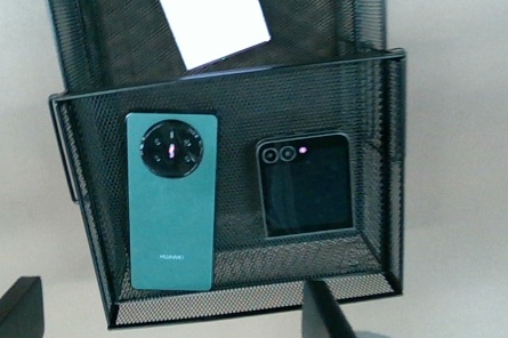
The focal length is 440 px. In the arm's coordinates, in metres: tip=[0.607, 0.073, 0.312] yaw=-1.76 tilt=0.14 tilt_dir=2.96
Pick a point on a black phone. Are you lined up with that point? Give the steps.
Black phone: at (306, 186)
Going straight down, the gripper lands at: (188, 148)
Gap right in the image ≈ 0.092 m
Gap up in the image ≈ -0.033 m
Image right, in the arm's axes = (cos(yaw), sin(yaw)) = (cos(-1.76), sin(-1.76)) = (-0.188, -0.982)
Image up, in the arm's axes = (-sin(yaw), cos(yaw)) = (0.982, -0.188)
Move = gap right · image right + gap up · image up = 0.092 · (-0.188, -0.982) + (-0.033) · (0.982, -0.188) = (-0.050, -0.084) m
Goal = tip + move = (0.607, 0.073) + (-0.050, -0.084) = (0.557, -0.011) m
Distance to move = √((-0.050)² + (-0.084)²) = 0.098 m
Lined up (within 0.02 m)? 0.098 ≥ 0.02, so no
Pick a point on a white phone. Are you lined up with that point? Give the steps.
White phone: at (212, 5)
Going straight down, the gripper lands at: (188, 148)
Gap right in the image ≈ 0.021 m
Gap up in the image ≈ 0.106 m
Image right, in the arm's axes = (cos(yaw), sin(yaw)) = (cos(-1.76), sin(-1.76)) = (-0.188, -0.982)
Image up, in the arm's axes = (-sin(yaw), cos(yaw)) = (0.982, -0.188)
Move = gap right · image right + gap up · image up = 0.021 · (-0.188, -0.982) + 0.106 · (0.982, -0.188) = (0.100, -0.041) m
Goal = tip + move = (0.607, 0.073) + (0.100, -0.041) = (0.707, 0.032) m
Distance to move = √(0.100² + (-0.041)²) = 0.108 m
Lined up (within 0.02 m)? 0.108 ≥ 0.02, so no
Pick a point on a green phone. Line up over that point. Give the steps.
Green phone: at (170, 215)
Going straight down, the gripper lands at: (188, 148)
Gap right in the image ≈ -0.016 m
Gap up in the image ≈ -0.056 m
Image right, in the arm's axes = (cos(yaw), sin(yaw)) = (cos(-1.76), sin(-1.76)) = (-0.188, -0.982)
Image up, in the arm's axes = (-sin(yaw), cos(yaw)) = (0.982, -0.188)
Move = gap right · image right + gap up · image up = -0.016 · (-0.188, -0.982) + (-0.056) · (0.982, -0.188) = (-0.052, 0.026) m
Goal = tip + move = (0.607, 0.073) + (-0.052, 0.026) = (0.555, 0.099) m
Distance to move = √((-0.052)² + 0.026²) = 0.058 m
Lined up already (within 0.02 m)? 0.058 ≥ 0.02, so no
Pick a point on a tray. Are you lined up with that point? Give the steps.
Tray: at (226, 304)
Going straight down, the gripper lands at: (188, 148)
Gap right in the image ≈ 0.029 m
Gap up in the image ≈ -0.136 m
Image right, in the arm's axes = (cos(yaw), sin(yaw)) = (cos(-1.76), sin(-1.76)) = (-0.188, -0.982)
Image up, in the arm's axes = (-sin(yaw), cos(yaw)) = (0.982, -0.188)
Move = gap right · image right + gap up · image up = 0.029 · (-0.188, -0.982) + (-0.136) · (0.982, -0.188) = (-0.139, -0.003) m
Goal = tip + move = (0.607, 0.073) + (-0.139, -0.003) = (0.468, 0.070) m
Distance to move = √((-0.139)² + (-0.003)²) = 0.139 m
Lined up (within 0.02 m)? 0.139 ≥ 0.02, so no
